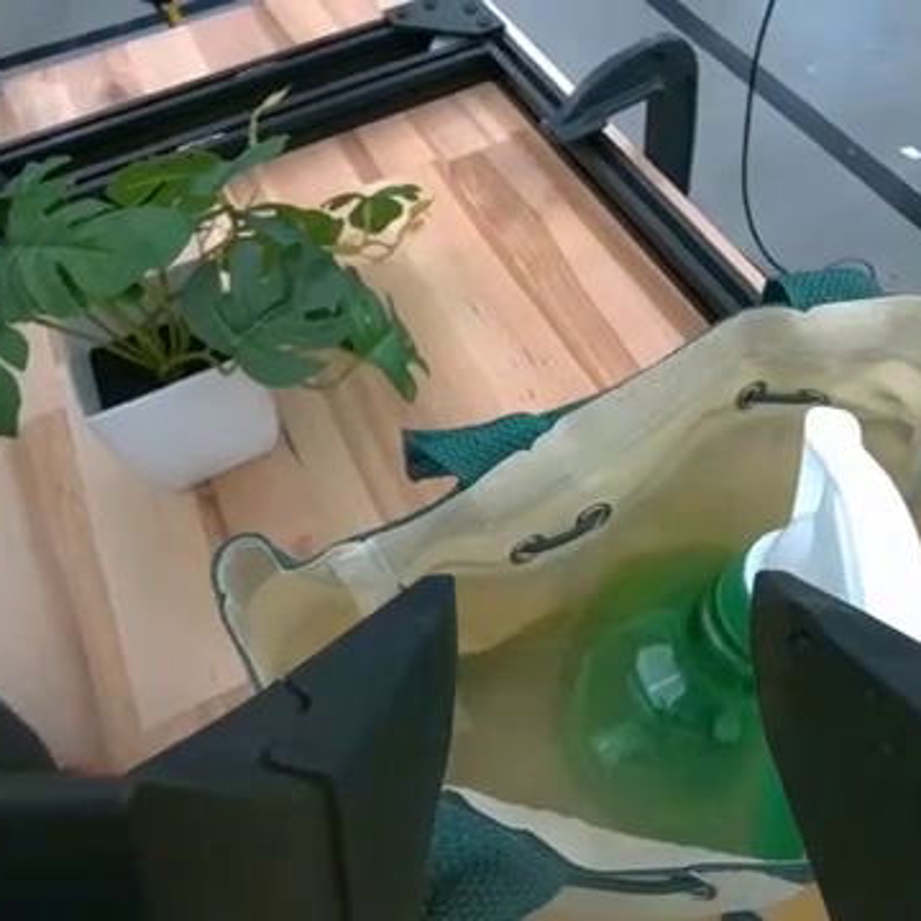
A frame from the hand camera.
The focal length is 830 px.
In this image, the beige gardening bag near <896, 413> sits on the gripper's right.
To center the green spray bottle near <679, 692> on the tool axis, the gripper moves 3.1 cm to the right and 8.4 cm down.
The along-axis distance from the fingertips to the green spray bottle near <679, 692> works out to 9.8 cm.
